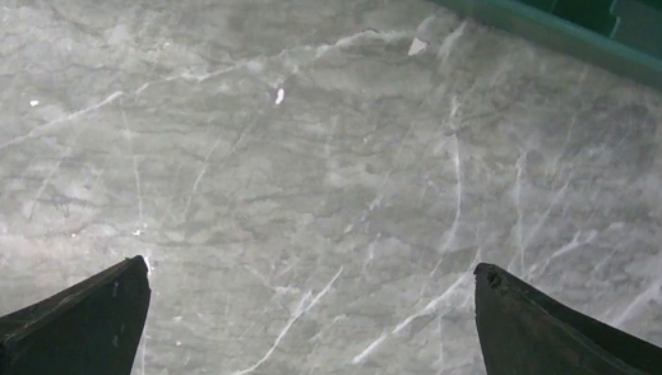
Roughly how far is the spot at (536,78) from the spot at (389,295) in the actual scene?
a. 28.2 centimetres b. 14.1 centimetres
Answer: b.
I need to know if the spot at (389,295) is closer than 50 centimetres to the camera.
a. Yes b. No
Answer: a.
How far off is the spot at (457,237) from whoever took this picture?
a. 30.6 centimetres b. 14.4 centimetres c. 21.0 centimetres
Answer: a.
is the spot at (411,27) further away than 20 centimetres from cam
a. Yes b. No
Answer: a.
Depth of the spot at (598,40) from the viewer?
a. 20.5 centimetres b. 45.0 centimetres
Answer: a.
